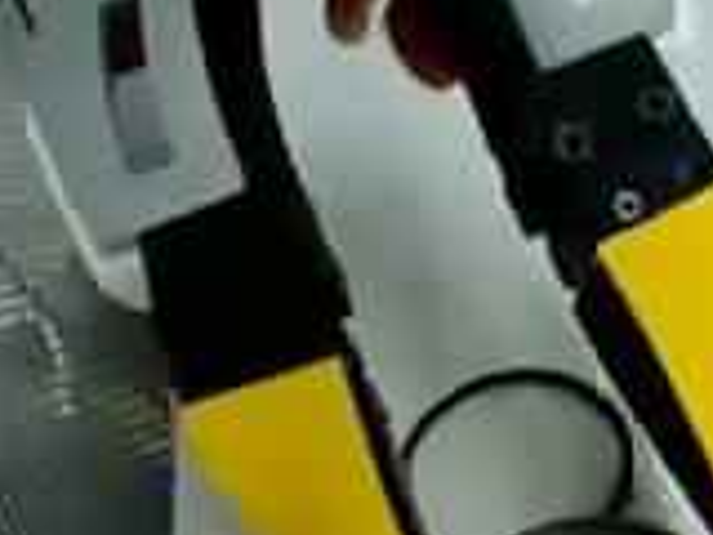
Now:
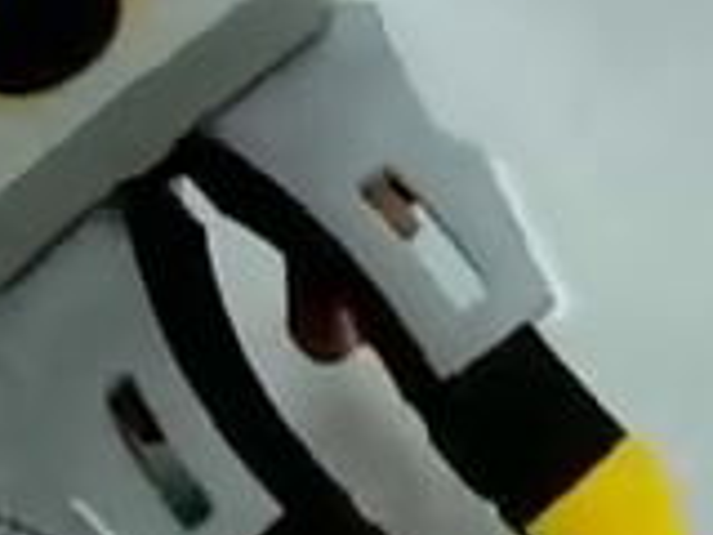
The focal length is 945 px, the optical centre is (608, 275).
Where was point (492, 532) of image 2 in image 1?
[480, 311]
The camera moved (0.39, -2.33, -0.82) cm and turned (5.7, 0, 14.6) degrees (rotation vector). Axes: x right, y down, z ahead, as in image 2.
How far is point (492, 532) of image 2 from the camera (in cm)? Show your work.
Match in image 1: (480, 311)
Lens distortion: too large to triangulate
Depth ≈ 19.8 cm
